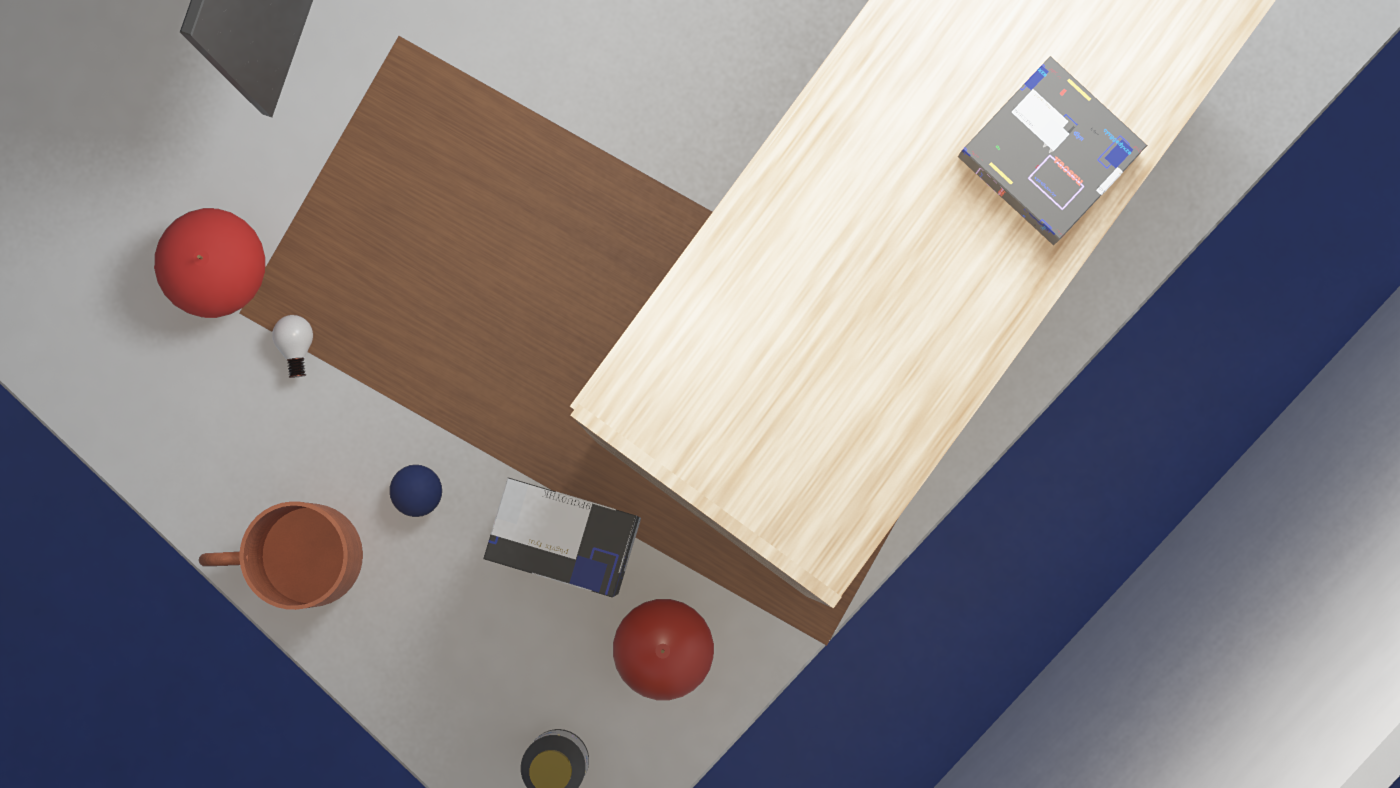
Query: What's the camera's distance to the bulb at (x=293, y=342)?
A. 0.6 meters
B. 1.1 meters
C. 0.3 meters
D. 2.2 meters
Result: D. 2.2 meters
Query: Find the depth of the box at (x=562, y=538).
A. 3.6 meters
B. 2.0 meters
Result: B. 2.0 meters
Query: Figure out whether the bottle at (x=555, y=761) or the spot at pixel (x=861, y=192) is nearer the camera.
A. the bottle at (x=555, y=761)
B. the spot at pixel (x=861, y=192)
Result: B. the spot at pixel (x=861, y=192)
